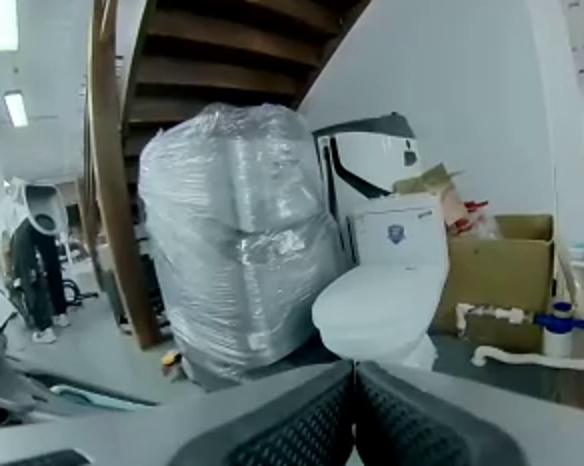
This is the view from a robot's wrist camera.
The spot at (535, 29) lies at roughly 1.14 m from the camera.
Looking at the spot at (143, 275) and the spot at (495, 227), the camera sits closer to the spot at (495, 227).
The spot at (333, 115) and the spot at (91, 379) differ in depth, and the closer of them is the spot at (91, 379).
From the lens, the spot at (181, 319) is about 1.26 m away.
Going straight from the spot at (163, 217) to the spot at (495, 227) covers 1.62 m.
